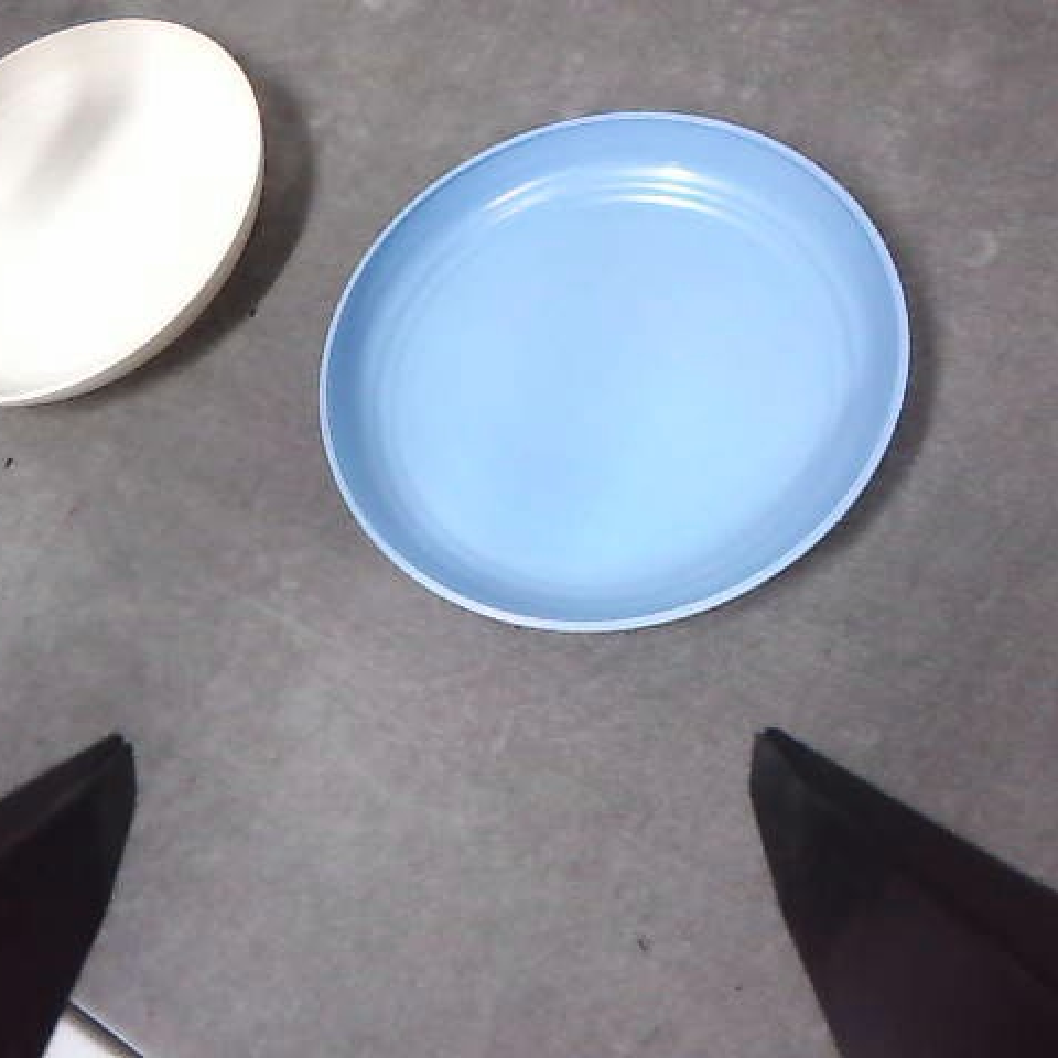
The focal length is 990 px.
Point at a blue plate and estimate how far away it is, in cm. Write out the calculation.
Pixel: (618, 358)
Opposite edges: (322, 371), (907, 371)
Size in the image = 907 − 322 = 585 px
Actual size ≈ 19.8 cm
Distance = focal length × actual size ÷ size in the image = 990 × 19.8 ÷ 585 = 33.5 cm
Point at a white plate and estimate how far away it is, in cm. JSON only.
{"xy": [60, 219], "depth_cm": 46.2}
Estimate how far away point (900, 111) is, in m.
0.374
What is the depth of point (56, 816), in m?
0.101
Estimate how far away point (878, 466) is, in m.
0.331
